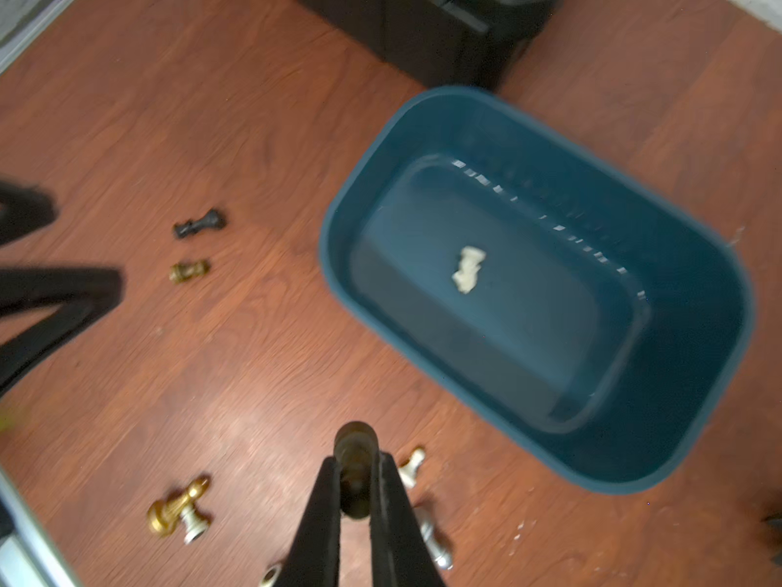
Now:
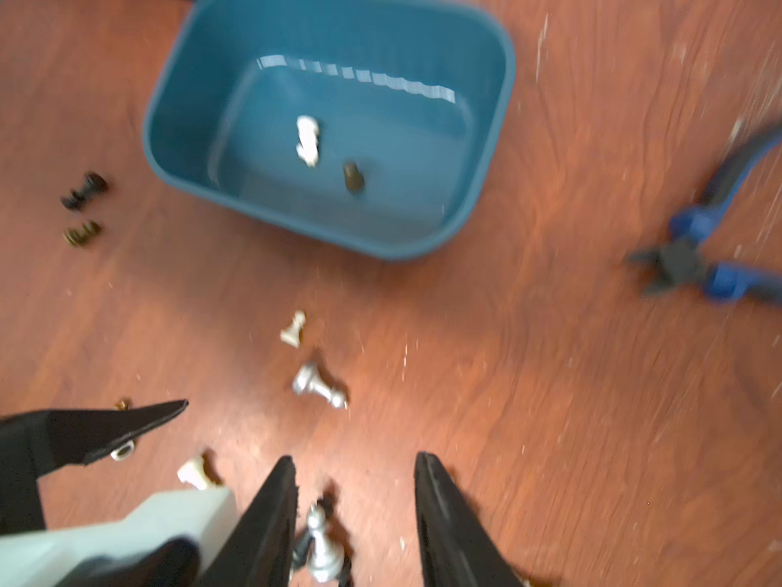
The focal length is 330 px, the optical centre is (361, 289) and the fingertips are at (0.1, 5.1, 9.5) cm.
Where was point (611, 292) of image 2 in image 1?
[738, 537]
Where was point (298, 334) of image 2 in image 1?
[413, 473]
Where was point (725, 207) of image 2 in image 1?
out of view
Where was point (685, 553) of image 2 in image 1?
out of view
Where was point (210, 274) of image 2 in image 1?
[325, 369]
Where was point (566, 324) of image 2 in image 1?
[686, 555]
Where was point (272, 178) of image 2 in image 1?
[414, 284]
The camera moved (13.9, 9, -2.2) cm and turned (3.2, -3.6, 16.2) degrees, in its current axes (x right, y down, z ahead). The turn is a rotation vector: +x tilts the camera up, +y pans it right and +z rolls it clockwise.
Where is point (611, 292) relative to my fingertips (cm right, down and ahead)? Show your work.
Match in image 1: (738, 537)
Lens distortion: small
With the camera's turn undone = (738, 537) rotated by (-3.2, 3.6, -16.2) degrees = (872, 455)
Disparity in x = 872 − 611 = 261 px
Pixels from centre = 872 − 361 = 511 px
Depth = (focal length × move right − pixels from centre × move ahead) / disparity = (330 × 13.9 − 511 × (-2.2)) / 261 = (4587 − (-1124.2)) / 261 = 5711.2 / 261 = 21.9 cm
Right of the camera = (x − centre x) × depth / focal length = (611 − 361) × 21.9 / 330 = 16.6 cm
Down from the camera = (y − centre y) × depth / focal length = (292 − 289) × 21.9 / 330 = 0.2 cm
Offset = (right, down, depth) − fingertips = (16.6, 0.2, 21.9) − (0.1, 5.1, 9.5) = (16.5, -4.9, 12.4) cm
Between the fingers? no
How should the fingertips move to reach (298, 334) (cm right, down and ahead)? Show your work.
Match in image 1: (413, 473)
Lens distortion: small
With the camera's turn undone = (413, 473) rotated by (-3.2, 3.6, -16.2) degrees = (491, 475)
Disparity in x = 491 − 298 = 193 px
Pixels from centre = 491 − 361 = 130 px
Depth = (focal length × move right − pixels from centre × move ahead) / disparity = (330 × 13.9 − 130 × (-2.2)) / 193 = (4587 − (-286)) / 193 = 4873 / 193 = 25.2 cm
Right of the camera ≈ -4.8 cm
Down from the camera ≈ 3.2 cm
Offset = (right, down, depth) − fingertips = (-4.8, 3.2, 25.2) − (0.1, 5.1, 9.5) = (-4.9, -1.9, 15.7) cm
Between the fingers? no
